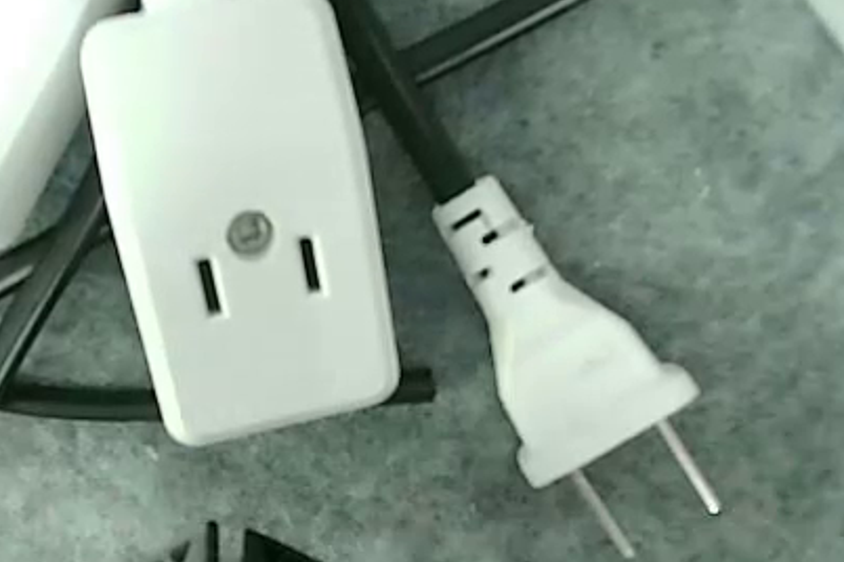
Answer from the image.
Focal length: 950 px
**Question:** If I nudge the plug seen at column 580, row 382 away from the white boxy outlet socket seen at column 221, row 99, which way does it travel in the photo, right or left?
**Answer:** right

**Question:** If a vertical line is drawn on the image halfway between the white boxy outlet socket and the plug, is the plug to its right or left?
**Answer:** right

